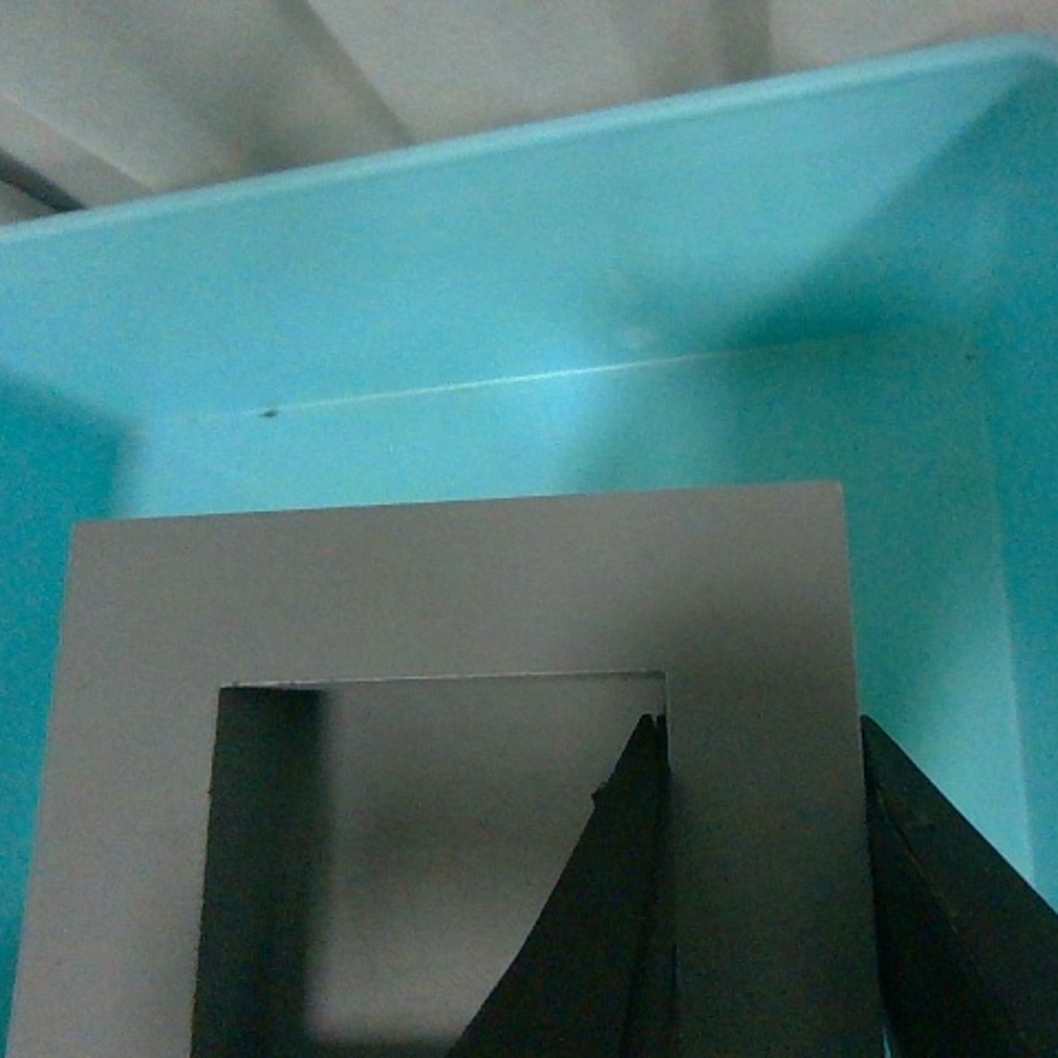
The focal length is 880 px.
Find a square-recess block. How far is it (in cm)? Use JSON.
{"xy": [351, 638], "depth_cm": 9.3}
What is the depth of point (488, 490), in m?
0.282
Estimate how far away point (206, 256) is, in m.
0.221
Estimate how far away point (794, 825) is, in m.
0.086
